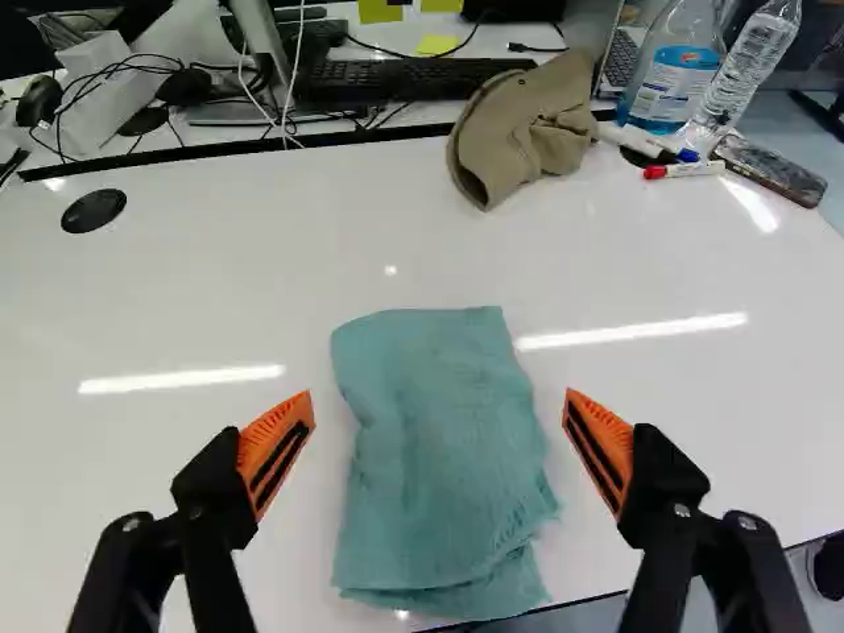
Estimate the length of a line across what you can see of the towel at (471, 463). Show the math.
Physical span: about 16.2 cm
Endpoints: (350, 464), (547, 463)
Span in pixels = sqrt((547 - 350)^2 + (464 - 463)^2) = 197 px
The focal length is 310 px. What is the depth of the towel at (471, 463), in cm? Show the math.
Distance = focal length * physical span / span in pixels = 310 * 16.2 / 197 = 25.5 cm
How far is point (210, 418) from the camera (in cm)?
28.6
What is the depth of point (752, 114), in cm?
54.8
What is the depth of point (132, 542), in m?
0.093
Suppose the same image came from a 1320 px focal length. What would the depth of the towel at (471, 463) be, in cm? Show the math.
Distance = focal length * physical span / span in pixels = 1320 * 16.2 / 197 = 108.5 cm
